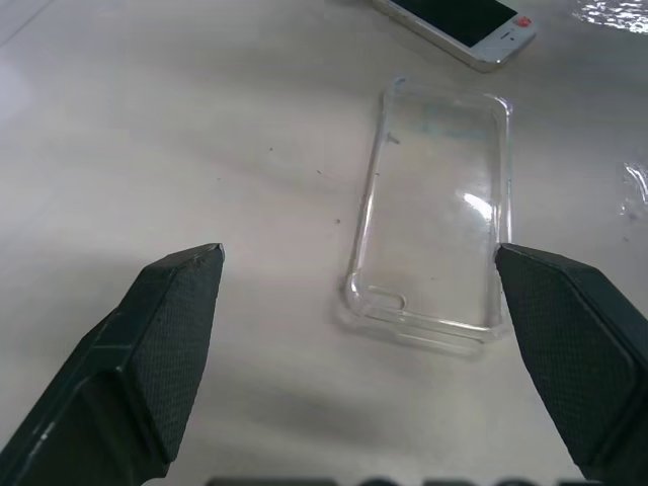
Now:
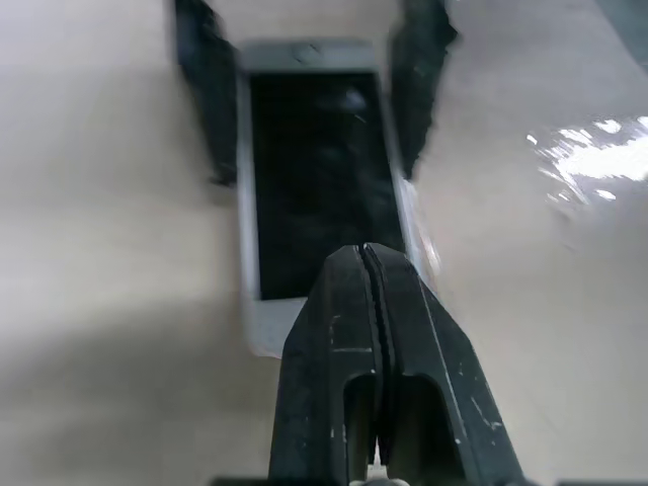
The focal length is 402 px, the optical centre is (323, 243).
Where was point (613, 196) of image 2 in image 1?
out of view
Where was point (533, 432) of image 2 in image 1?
hidden
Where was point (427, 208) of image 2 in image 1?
[514, 170]
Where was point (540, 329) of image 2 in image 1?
hidden
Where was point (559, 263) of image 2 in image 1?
[611, 244]
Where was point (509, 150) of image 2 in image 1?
[602, 153]
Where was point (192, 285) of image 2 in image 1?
[315, 157]
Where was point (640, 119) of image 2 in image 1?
out of view
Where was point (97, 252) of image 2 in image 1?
[255, 114]
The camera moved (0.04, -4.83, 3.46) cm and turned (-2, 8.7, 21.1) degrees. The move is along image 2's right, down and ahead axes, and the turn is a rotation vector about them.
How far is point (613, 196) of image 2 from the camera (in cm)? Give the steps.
In image 1: out of view, so can't triangulate
Estimated depth ≈ 14.8 cm
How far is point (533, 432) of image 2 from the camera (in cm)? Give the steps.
In image 1: hidden, so can't triangulate
Estimated depth ≈ 10.8 cm
